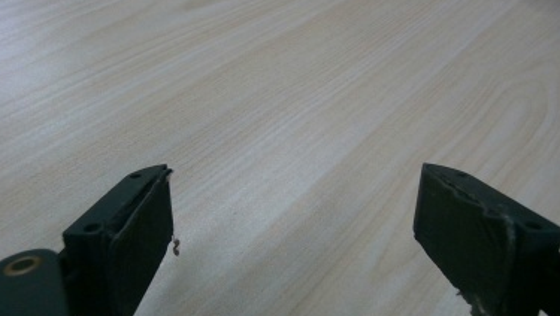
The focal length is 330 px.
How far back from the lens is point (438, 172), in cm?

8.7 centimeters

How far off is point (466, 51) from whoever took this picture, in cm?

21.5 centimeters

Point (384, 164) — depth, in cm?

15.5 centimeters

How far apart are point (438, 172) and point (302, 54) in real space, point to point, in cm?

12.3 centimeters

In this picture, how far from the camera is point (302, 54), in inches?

7.4 inches

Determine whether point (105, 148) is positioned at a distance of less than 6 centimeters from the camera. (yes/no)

No

